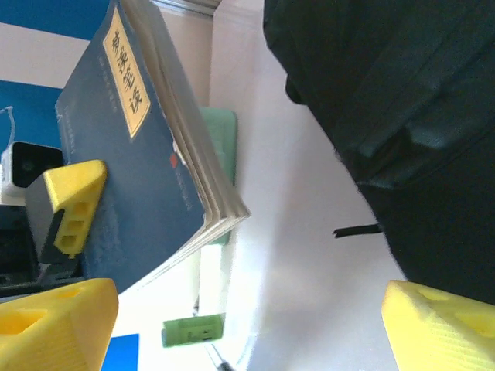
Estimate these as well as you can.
> Is the book seen at <131, 170> farther from the left or right edge of the photo?
Right
> If the robot was trying to centre the book seen at <131, 170>, did its aim overshoot to the right?
Yes
